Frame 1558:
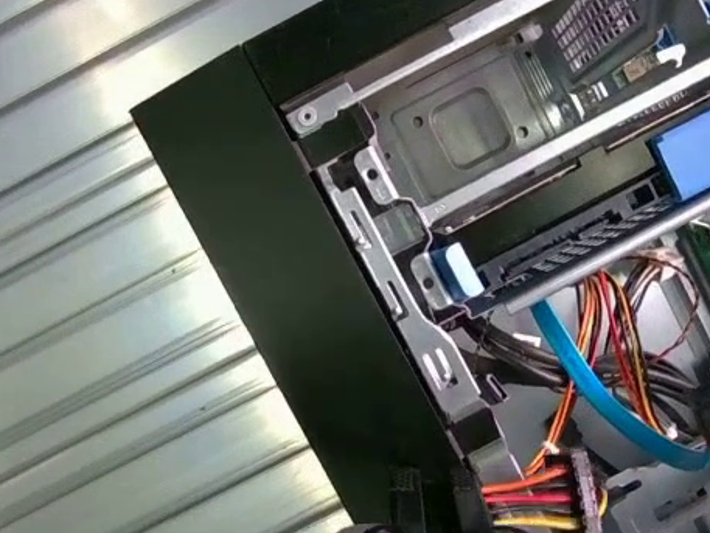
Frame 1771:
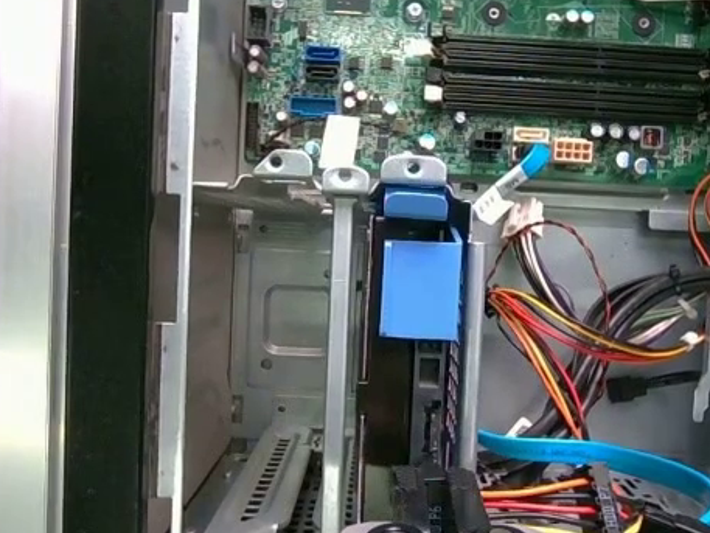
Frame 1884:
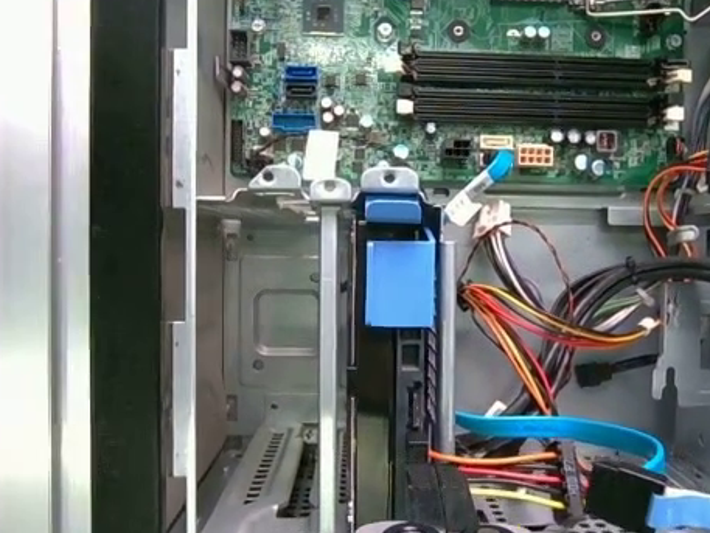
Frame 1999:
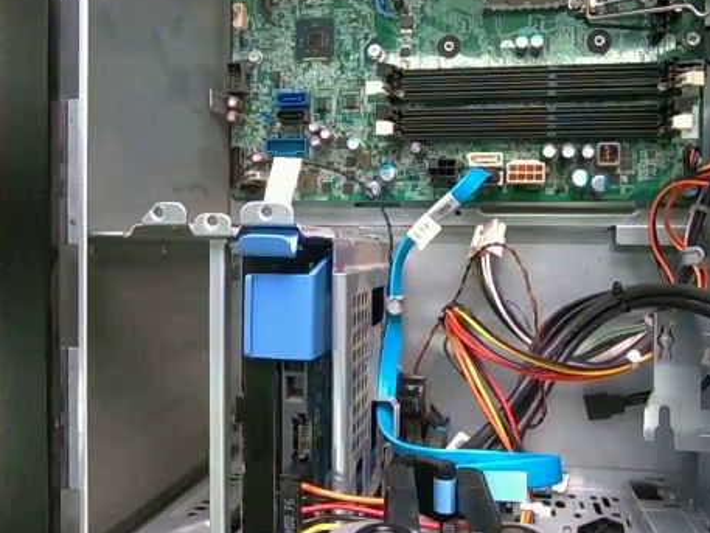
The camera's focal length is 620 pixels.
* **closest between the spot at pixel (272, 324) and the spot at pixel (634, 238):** the spot at pixel (272, 324)
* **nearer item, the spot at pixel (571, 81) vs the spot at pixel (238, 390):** the spot at pixel (238, 390)
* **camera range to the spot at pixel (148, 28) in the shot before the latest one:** 168mm
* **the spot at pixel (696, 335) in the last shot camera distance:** 252mm
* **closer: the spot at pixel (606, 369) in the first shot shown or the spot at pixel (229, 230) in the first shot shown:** the spot at pixel (229, 230) in the first shot shown
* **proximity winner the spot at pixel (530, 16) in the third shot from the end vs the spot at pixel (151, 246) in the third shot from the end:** the spot at pixel (151, 246) in the third shot from the end
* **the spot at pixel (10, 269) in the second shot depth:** 330mm
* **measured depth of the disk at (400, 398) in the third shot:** 193mm
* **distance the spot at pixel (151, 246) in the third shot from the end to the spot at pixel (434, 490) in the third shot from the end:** 89mm
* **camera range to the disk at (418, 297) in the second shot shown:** 164mm
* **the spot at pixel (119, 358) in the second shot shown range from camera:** 151mm
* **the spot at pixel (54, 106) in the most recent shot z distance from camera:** 191mm
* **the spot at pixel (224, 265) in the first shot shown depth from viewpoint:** 169mm
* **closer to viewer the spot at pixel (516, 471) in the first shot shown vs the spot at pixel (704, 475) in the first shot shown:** the spot at pixel (516, 471) in the first shot shown
